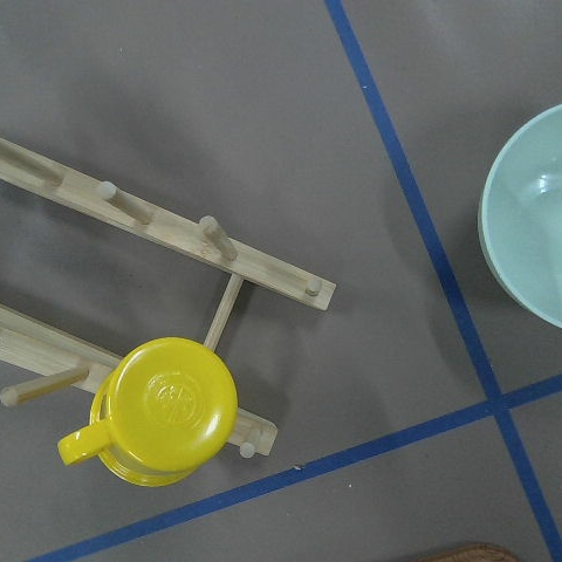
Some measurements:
**Question:** What's the yellow cup's width? Answer in a sentence.
**Answer:** From the image, the width of the yellow cup is estimated at 64mm.

